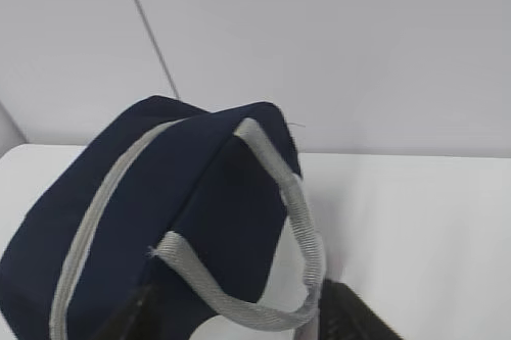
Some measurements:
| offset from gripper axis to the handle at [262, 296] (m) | right 0.020 and down 0.124 |
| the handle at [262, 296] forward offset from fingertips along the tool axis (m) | 0.196 |
